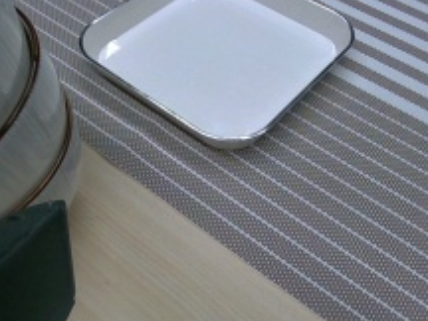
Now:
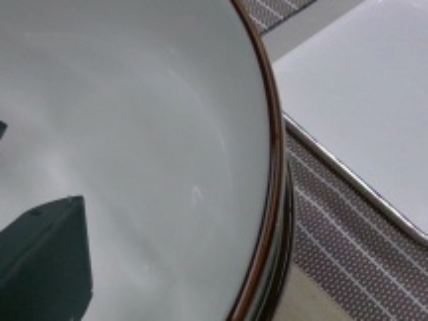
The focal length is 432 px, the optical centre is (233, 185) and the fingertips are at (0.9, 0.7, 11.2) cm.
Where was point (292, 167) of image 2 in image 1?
[114, 105]
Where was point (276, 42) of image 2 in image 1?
[106, 26]
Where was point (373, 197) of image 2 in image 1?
[177, 120]
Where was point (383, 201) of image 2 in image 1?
[185, 121]
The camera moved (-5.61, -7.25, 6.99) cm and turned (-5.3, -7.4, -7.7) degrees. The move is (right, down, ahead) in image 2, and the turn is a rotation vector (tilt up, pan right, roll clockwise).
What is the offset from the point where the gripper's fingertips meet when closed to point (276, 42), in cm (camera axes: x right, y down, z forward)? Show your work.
Same point in image 1: (106, 26)
Lens distortion: small
Corrected for the turn = (106, 26) rotated by (5.3, 7.4, 7.7) degrees = (186, -28)
Parallax in x = 186 − 276 = -90 px
Pixels from centre = 186 − 233 = -47 px
Depth = (focal length × move right − pixels from centre × move ahead) ÷ parallax = (432 × (-5.61) − (-47) × 6.99) ÷ (-90) = (-2423.52 − (-328.53)) ÷ (-90) = -2094.99 ÷ (-90) = 23.3 cm
Right of the camera = (x − centre x) × depth ÷ focal length = (276 − 233) × 23.3 ÷ 432 = 2.3 cm
Down from the camera = (y − centre y) × depth ÷ focal length = (42 − 185) × 23.3 ÷ 432 = -7.7 cm
Offset = (right, down, depth) − fingertips = (2.3, -7.7, 23.3) − (0.9, 0.7, 11.2) = (1.4, -8.4, 12.1) cm
Between the fingers? no
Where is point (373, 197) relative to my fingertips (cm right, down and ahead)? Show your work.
Same point in image 1: (177, 120)
Lens distortion: small
Corrected for the turn = (177, 120) rotated by (5.3, 7.4, 7.7) degrees = (244, 76)
Parallax in x = 244 − 373 = -129 px
Pixels from centre = 244 − 233 = 11 px
Depth = (focal length × move right − pixels from centre × move ahead) ÷ parallax = (432 × (-5.61) − 11 × 6.99) ÷ (-129) = (-2423.52 − 76.89) ÷ (-129) = -2500.41 ÷ (-129) = 19.4 cm
Right of the camera = (x − centre x) × depth ÷ focal length = (373 − 233) × 19.4 ÷ 432 = 6.3 cm
Down from the camera = (y − centre y) × depth ÷ focal length = (197 − 185) × 19.4 ÷ 432 = 0.5 cm
Offset = (right, down, depth) − fingertips = (6.3, 0.5, 19.4) − (0.9, 0.7, 11.2) = (5.4, -0.2, 8.2) cm
Between the fingers? no
